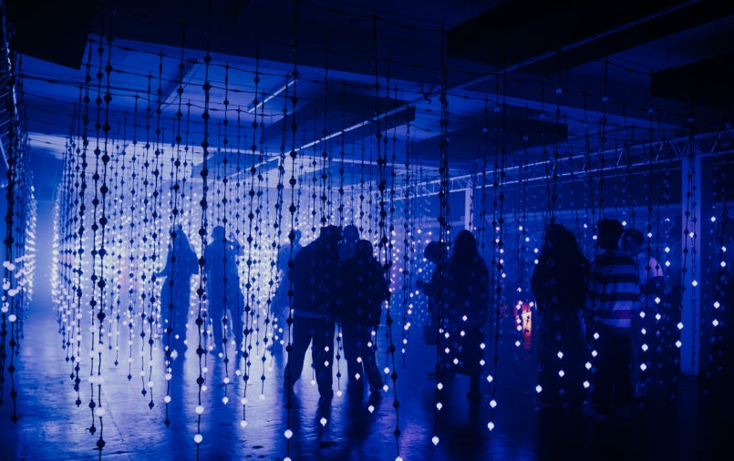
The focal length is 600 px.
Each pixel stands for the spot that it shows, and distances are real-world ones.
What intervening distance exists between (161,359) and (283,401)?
2786mm

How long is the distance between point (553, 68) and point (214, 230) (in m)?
5.00

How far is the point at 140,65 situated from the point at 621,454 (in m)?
5.78

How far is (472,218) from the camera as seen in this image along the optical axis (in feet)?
41.9

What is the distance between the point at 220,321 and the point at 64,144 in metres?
5.63

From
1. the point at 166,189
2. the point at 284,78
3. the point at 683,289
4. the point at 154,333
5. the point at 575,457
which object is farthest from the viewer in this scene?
the point at 166,189

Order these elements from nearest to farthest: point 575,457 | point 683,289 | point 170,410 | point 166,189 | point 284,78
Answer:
point 575,457 → point 170,410 → point 284,78 → point 683,289 → point 166,189

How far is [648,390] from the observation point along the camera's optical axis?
6855 mm

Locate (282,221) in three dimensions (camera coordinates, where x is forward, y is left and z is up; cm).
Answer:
(1687, 237, 24)

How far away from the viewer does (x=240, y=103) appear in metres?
8.12

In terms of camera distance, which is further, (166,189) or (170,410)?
(166,189)

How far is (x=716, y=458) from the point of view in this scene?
439cm

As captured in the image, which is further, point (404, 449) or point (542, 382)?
point (542, 382)

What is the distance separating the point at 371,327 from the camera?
608cm

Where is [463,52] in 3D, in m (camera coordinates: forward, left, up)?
(5.25, -0.83, 1.54)

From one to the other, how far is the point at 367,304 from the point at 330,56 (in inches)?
96.9

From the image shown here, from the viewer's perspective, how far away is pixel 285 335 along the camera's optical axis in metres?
9.23

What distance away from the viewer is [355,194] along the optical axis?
53.0ft

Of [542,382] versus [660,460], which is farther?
[542,382]

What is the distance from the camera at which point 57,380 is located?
20.9 feet

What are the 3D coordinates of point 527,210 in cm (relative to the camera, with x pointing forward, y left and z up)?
(1443, -381, 47)

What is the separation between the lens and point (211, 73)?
6.59 m

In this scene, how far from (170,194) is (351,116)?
956 cm
